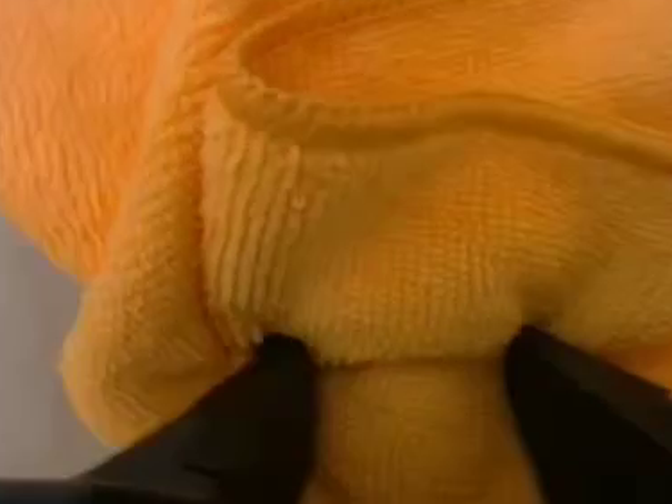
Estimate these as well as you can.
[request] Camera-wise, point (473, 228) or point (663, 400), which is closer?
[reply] point (663, 400)
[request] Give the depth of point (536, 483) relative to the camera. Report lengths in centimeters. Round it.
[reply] 10 cm
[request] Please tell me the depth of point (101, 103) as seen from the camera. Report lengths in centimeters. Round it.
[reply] 10 cm
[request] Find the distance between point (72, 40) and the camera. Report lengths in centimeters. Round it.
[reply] 10 cm
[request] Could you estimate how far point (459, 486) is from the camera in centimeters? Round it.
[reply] 10 cm
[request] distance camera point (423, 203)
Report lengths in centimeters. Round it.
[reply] 10 cm
